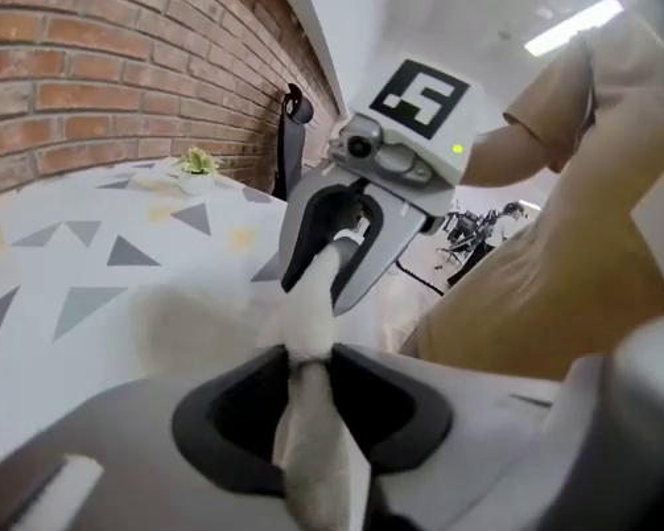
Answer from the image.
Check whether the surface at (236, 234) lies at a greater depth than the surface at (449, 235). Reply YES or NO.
NO.

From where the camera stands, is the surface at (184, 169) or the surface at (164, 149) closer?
Should be the surface at (184, 169).

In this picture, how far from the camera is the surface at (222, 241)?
Close to 23.8 centimeters.

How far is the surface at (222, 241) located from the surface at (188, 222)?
Straight line: 6.4 centimeters.

